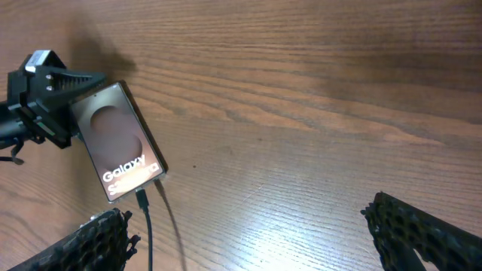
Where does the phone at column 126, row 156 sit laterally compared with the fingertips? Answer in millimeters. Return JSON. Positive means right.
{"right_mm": -156}

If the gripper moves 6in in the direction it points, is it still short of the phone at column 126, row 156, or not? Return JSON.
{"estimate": true}

